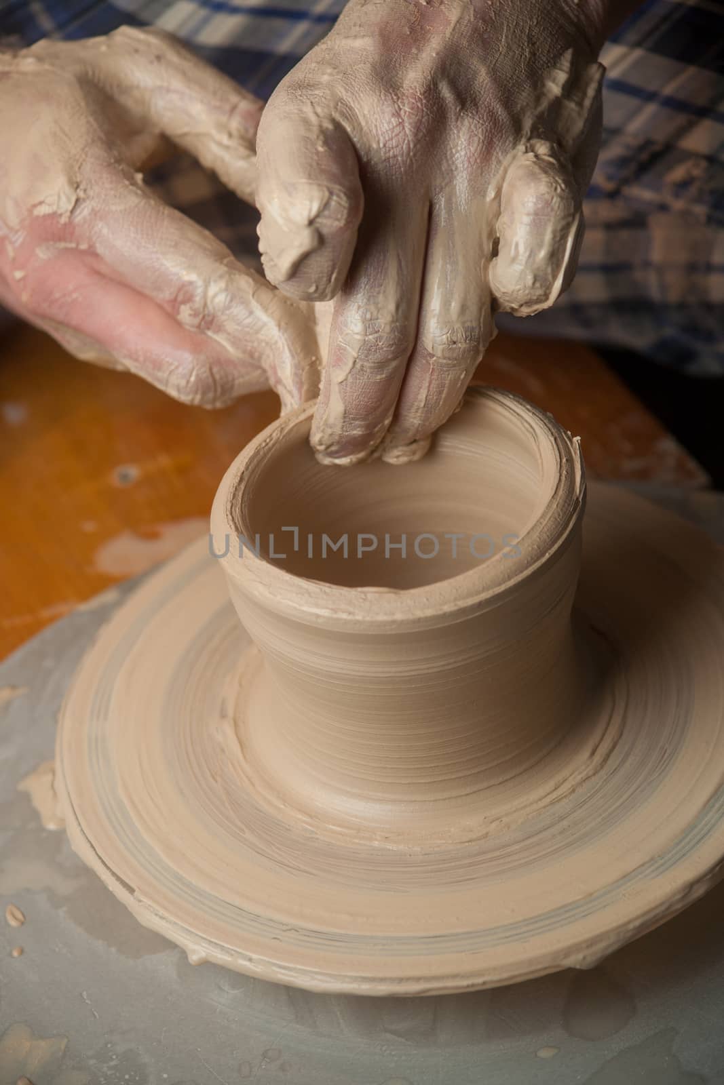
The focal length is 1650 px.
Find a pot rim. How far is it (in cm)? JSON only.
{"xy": [398, 600], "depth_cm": 44.1}
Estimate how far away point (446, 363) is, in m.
0.476
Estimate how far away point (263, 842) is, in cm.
49.0
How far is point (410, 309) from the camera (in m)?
0.468
